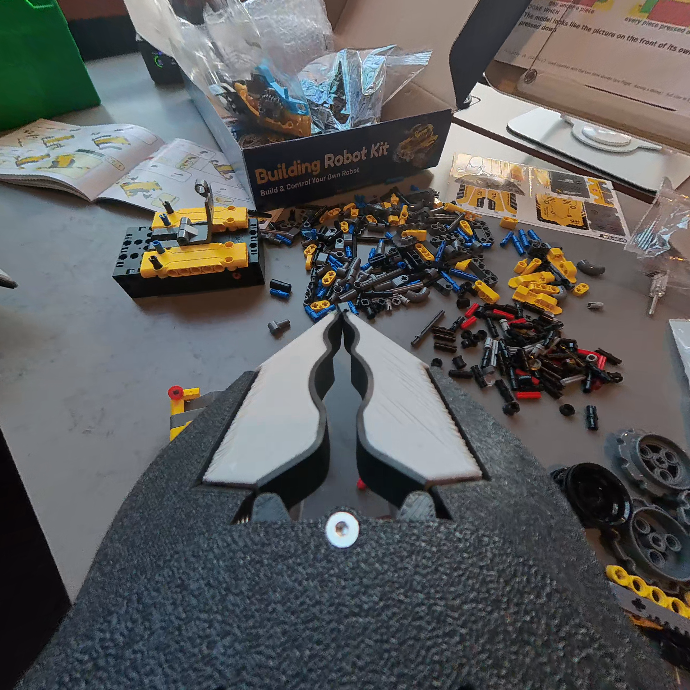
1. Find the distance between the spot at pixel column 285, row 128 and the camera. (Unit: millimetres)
343
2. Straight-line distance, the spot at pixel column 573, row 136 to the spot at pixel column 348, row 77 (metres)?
0.325
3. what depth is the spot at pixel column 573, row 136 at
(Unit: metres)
0.409
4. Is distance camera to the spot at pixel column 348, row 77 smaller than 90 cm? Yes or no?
Yes
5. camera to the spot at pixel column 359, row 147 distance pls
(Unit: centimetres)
28.5
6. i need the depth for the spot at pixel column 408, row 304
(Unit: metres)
0.238
